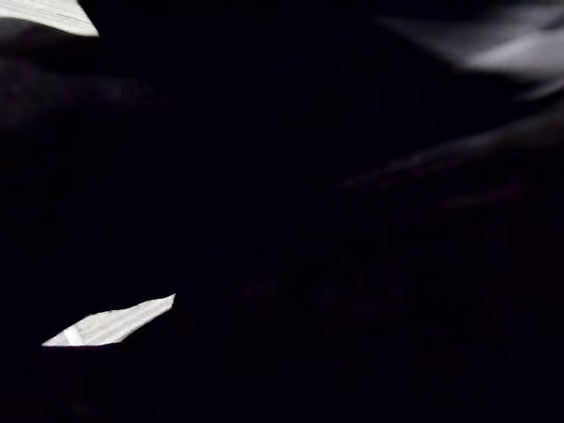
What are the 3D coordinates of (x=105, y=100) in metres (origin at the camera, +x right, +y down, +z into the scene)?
(-0.064, -0.042, 0.093)

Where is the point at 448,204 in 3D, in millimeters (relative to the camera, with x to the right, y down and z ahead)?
(63, -6, 105)

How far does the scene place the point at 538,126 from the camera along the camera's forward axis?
81 millimetres

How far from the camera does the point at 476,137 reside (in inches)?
3.35

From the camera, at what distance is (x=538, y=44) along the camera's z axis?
3.15 inches

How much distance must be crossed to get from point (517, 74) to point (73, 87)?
0.145m

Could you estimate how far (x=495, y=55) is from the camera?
3.25 inches

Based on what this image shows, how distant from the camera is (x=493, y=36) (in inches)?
3.18

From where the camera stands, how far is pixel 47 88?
9.0 centimetres

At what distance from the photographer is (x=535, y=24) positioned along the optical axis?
0.261 feet

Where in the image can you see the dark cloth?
(283, 230)

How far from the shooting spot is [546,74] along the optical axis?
8.1 centimetres
